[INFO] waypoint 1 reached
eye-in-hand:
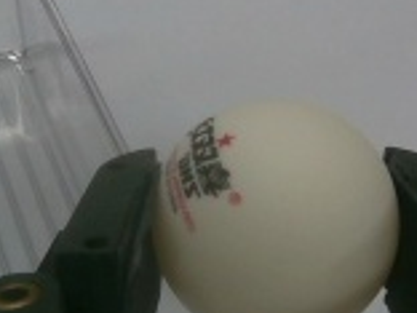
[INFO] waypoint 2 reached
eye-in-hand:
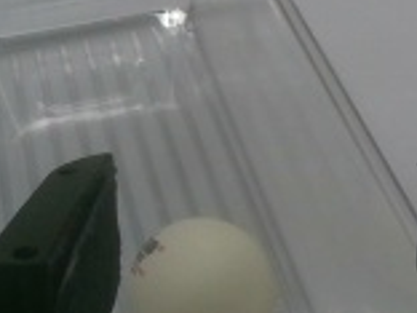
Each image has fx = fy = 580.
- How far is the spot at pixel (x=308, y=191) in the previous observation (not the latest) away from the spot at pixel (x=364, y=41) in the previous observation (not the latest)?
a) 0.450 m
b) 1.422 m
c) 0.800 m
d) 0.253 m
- d) 0.253 m
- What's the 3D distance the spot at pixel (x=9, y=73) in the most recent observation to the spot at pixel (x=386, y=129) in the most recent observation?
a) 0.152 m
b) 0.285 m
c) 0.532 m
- a) 0.152 m
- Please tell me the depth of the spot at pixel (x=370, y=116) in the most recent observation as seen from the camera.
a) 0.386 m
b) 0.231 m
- b) 0.231 m
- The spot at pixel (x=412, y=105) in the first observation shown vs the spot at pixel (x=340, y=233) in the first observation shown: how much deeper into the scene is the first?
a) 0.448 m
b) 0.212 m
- b) 0.212 m
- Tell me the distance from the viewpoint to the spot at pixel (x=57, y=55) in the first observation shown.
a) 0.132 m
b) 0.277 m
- b) 0.277 m
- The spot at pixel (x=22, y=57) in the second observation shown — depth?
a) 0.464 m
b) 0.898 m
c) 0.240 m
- c) 0.240 m
